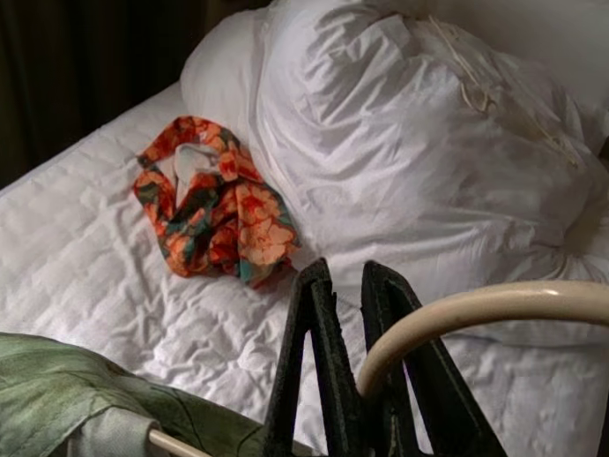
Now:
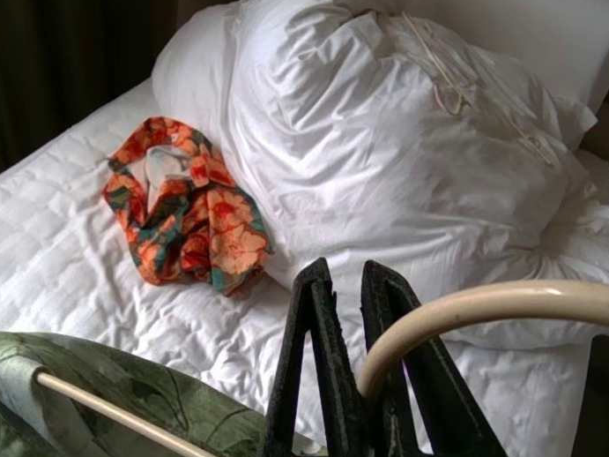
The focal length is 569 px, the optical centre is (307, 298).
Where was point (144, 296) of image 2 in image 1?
[172, 288]
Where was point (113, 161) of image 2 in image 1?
[142, 159]
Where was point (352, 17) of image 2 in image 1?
[381, 18]
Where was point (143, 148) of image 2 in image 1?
[172, 146]
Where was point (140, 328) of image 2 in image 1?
[168, 318]
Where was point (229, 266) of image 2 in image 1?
[257, 258]
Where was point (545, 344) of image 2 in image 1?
[569, 342]
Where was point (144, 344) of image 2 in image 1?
[171, 333]
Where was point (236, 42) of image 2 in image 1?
[265, 45]
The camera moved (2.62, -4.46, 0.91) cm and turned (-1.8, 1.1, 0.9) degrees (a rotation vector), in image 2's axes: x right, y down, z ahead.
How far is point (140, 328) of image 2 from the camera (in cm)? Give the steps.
In image 1: (168, 318)
Lens distortion: small
Corrected for the turn = (168, 318) rotated by (1.8, -1.1, -0.9) degrees = (157, 302)
Parallax in y = 302 - 328 = -26 px
Pixels from centre = 302 - 298 = 4 px
Depth = (focal length × move down - pixels from centre × move ahead) / parallax = (569 × (-4.46) - 4 × 0.91) / (-26) = (-2537.74 - 3.64) / (-26) = -2541.38 / (-26) = 97.7 cm
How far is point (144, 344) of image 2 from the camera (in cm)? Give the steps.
In image 1: (171, 333)
Lens distortion: small
Corrected for the turn = (171, 333) rotated by (1.8, -1.1, -0.9) degrees = (160, 317)
Parallax in y = 317 - 344 = -27 px
Pixels from centre = 317 - 298 = 19 px
Depth = (focal length × move down - pixels from centre × move ahead) / parallax = (569 × (-4.46) - 19 × 0.91) / (-27) = (-2537.74 - 17.29) / (-27) = -2555.03 / (-27) = 94.6 cm
